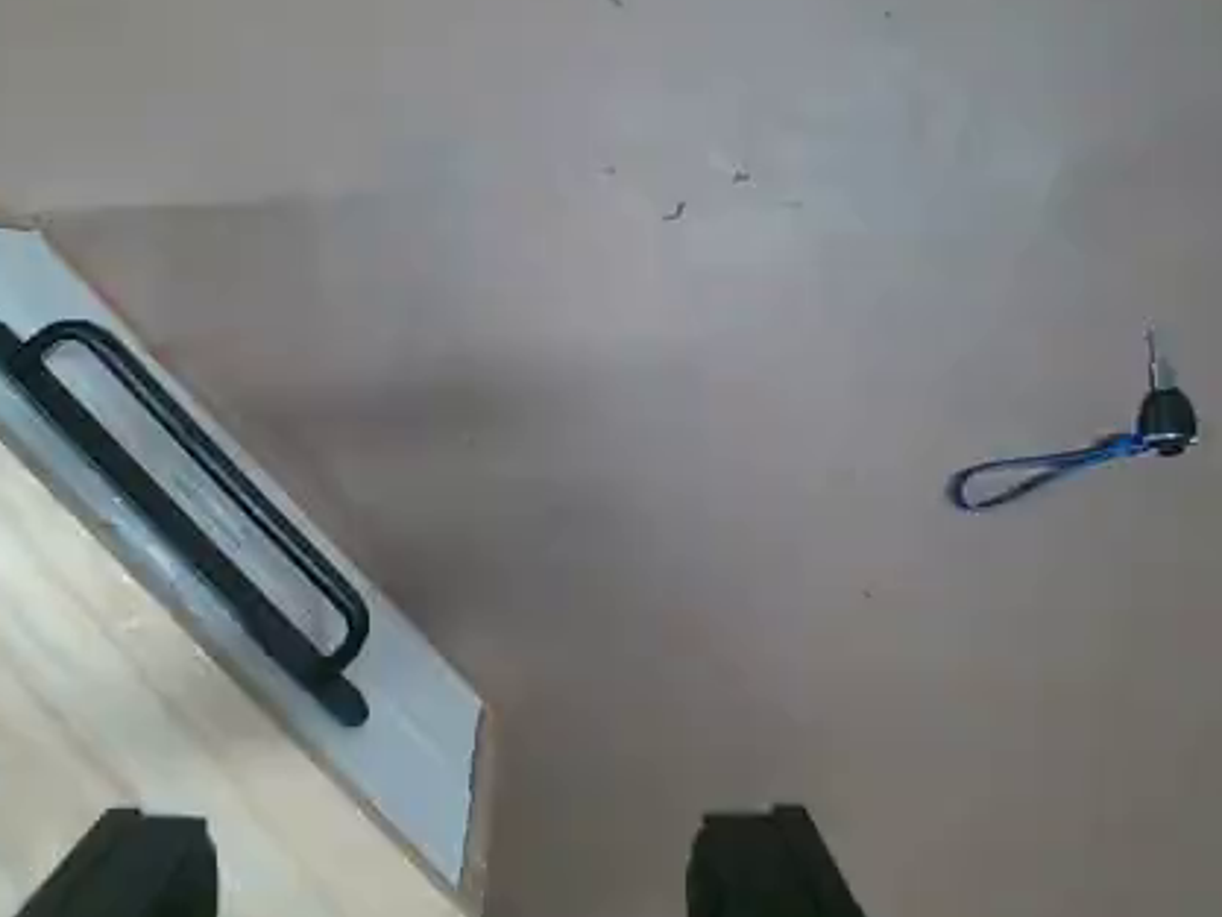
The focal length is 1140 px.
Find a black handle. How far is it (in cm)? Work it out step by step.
Position in the image: (317, 672)
Edges: (156, 528), (231, 458)
Apparent size = √((231 − 156)² + (528 − 458)²) = 103 px
True size ≈ 3.9 cm
Distance = focal length × true size / apparent size = 1140 × 3.9 / 103 = 43.2 cm
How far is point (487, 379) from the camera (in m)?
0.57
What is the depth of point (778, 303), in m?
0.56
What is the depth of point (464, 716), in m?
0.55
